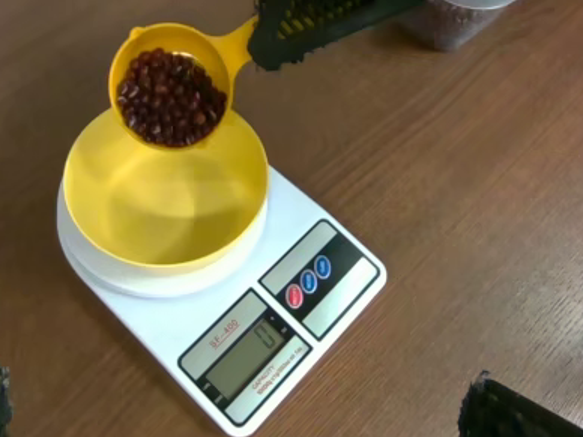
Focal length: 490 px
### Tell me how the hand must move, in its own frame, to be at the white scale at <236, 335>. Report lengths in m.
0.003 m left; 0.124 m down; 0.177 m forward

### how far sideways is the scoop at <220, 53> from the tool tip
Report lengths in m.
0.011 m left

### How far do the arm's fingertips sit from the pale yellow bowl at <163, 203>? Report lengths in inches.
9.5 in

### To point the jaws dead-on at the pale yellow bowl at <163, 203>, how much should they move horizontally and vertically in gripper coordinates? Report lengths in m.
0.053 m left; 0.056 m down

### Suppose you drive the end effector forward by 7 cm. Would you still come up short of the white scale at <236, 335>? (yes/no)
Yes

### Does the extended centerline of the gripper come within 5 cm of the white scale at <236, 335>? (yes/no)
No

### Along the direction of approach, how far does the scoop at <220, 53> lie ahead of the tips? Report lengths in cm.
18.6 cm

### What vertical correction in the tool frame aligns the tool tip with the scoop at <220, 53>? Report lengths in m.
0.044 m up

